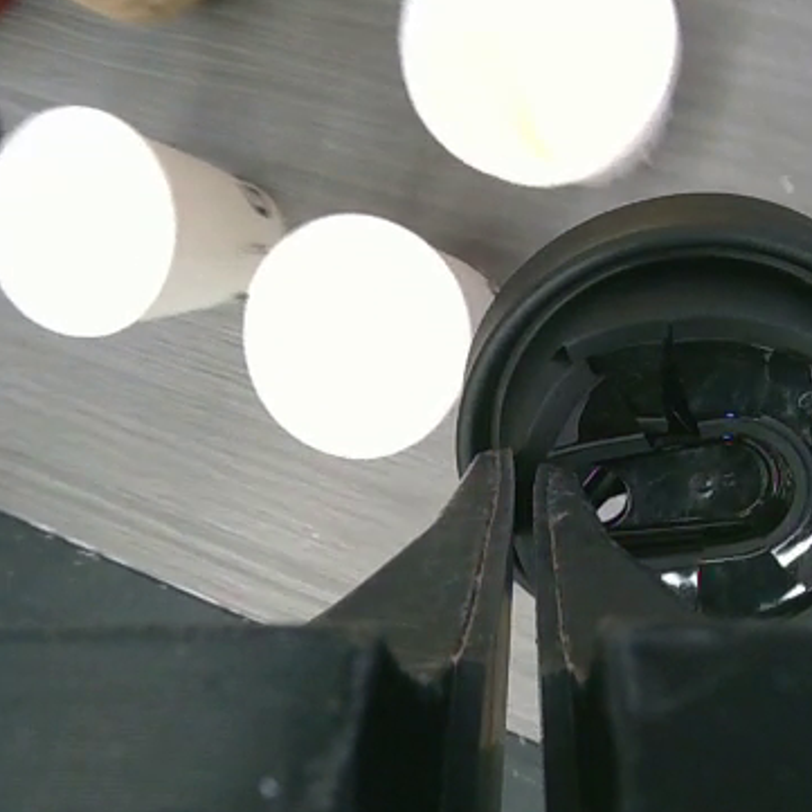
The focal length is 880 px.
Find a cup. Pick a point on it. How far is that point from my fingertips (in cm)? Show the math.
Where the fingertips would meet: pixel (522, 479), depth ~ 14.9 cm
Cup: pixel (113, 228), depth ~ 34.4 cm
Ahead = object depth - fingertip depth = 34.4 - 14.9 = 19.5 cm
Right of the fingertips ~ -16.4 cm
Down from the fingertips ~ -7.5 cm
Straight-line distance = sqrt(ahead**2 + right**2 + down**2) = sqrt(19.5**2 + (-16.4)**2 + (-7.5)**2) = 26.6 cm
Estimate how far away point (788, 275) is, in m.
0.145
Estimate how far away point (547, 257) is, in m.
0.153
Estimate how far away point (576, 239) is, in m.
0.152
